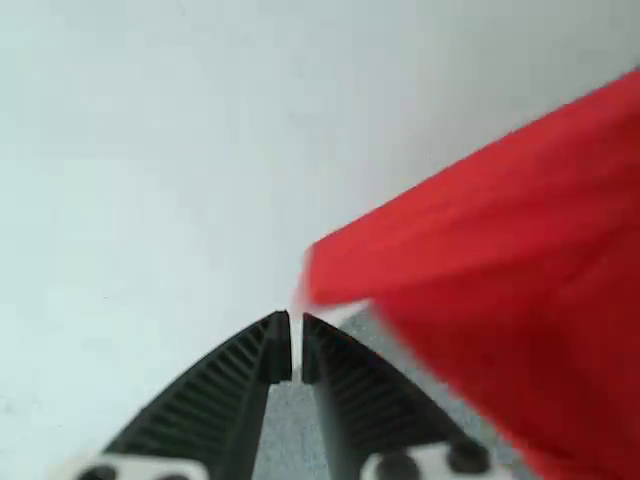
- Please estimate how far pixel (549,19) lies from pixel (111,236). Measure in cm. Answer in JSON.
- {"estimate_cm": 35.7}
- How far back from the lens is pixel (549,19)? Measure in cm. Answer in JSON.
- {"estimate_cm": 32.9}
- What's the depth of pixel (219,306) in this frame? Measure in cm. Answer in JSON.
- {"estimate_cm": 35.9}
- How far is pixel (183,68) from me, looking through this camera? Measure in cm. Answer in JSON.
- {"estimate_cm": 29.6}
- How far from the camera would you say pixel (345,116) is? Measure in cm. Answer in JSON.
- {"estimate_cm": 31.9}
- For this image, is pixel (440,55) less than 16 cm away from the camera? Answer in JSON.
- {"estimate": false}
